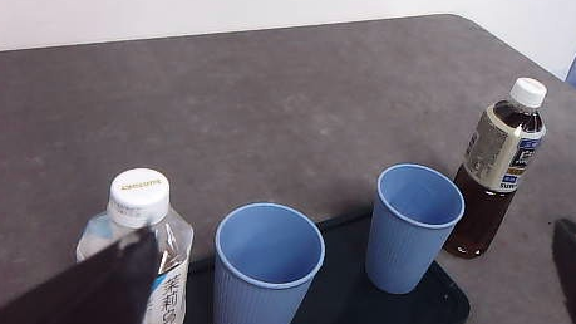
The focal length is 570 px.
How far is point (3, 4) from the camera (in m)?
0.705
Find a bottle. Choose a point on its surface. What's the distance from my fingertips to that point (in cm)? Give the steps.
Where the fingertips would meet: at (361, 239), depth ≈ 12.3 cm
Bottle: at (511, 129), depth ≈ 54.9 cm
Ahead = object depth − fingertip depth = 54.9 − 12.3 = 42.6 cm
Right of the fingertips ≈ 14.8 cm
Down from the fingertips ≈ -0.3 cm
Straight-line distance = √(ahead² + right² + down²) = √(42.6² + 14.8² + (-0.3)²) = 45.1 cm
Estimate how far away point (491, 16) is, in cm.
135.2
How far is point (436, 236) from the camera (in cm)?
51.1
